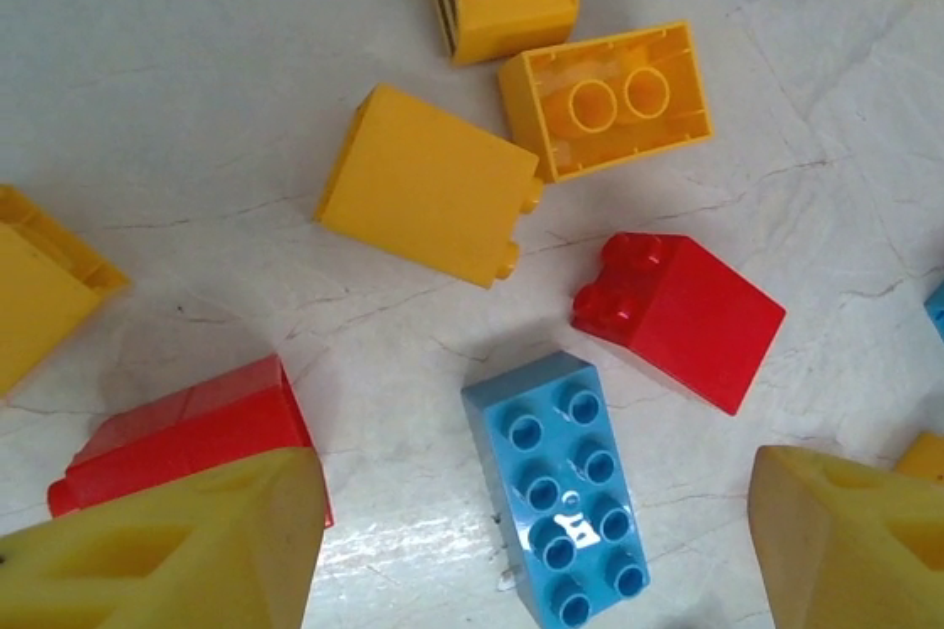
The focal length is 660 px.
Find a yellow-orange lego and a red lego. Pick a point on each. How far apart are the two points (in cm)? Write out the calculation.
Yellow-orange lego: pixel (425, 188), depth ≈ 13.8 cm
Red lego: pixel (665, 299), depth ≈ 16.1 cm
Gap across the image ≈ 6.0 cm
Depth gap = 16.1 − 13.8 = 2.3 cm
Straight-line distance = √(gap across the image² + depth gap²) = √(6.0² + 2.3²) = 6.4 cm
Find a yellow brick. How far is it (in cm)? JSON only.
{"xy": [54, 282], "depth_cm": 11.4}
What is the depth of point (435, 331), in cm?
17.2
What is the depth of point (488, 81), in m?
0.175
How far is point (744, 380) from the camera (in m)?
0.170
